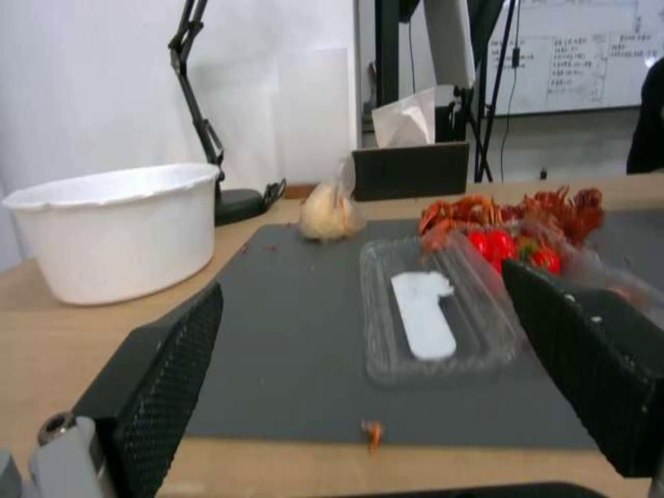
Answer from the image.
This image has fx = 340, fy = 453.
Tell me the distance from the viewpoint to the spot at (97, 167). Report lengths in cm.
around 83 centimetres
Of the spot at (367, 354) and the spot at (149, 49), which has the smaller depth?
the spot at (367, 354)
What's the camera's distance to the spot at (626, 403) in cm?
around 7 centimetres
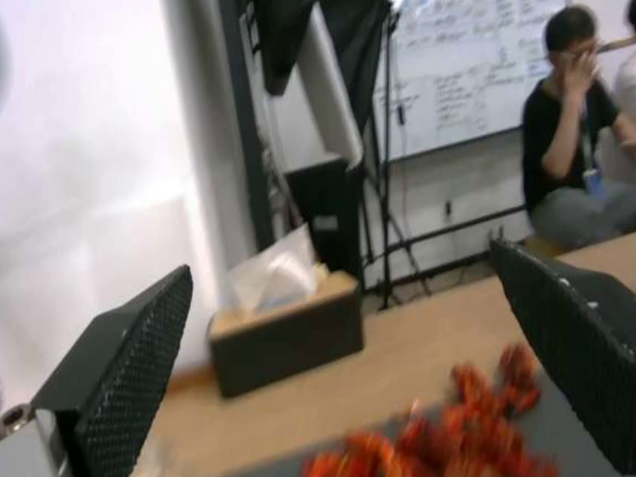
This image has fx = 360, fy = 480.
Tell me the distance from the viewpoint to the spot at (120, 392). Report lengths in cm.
around 8 centimetres
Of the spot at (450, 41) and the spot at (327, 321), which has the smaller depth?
the spot at (327, 321)
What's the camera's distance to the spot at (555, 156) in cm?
around 161 centimetres
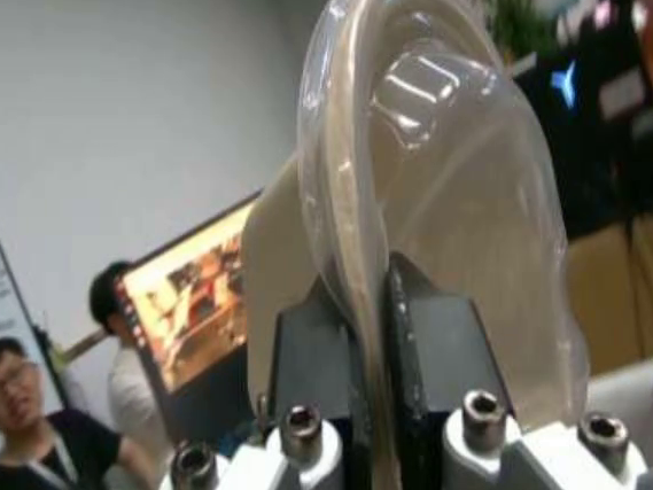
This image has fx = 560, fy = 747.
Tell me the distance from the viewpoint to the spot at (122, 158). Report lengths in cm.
around 336 centimetres
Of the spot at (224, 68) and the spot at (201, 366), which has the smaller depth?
the spot at (201, 366)
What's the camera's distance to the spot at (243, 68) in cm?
around 493 centimetres
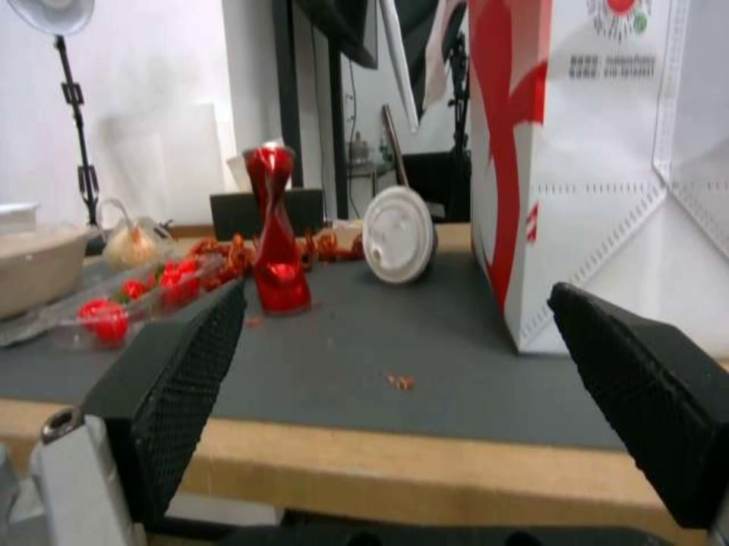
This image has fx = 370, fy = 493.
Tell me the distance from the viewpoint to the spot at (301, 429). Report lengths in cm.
around 23 centimetres
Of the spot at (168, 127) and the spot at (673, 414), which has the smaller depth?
the spot at (673, 414)
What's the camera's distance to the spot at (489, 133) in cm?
around 34 centimetres
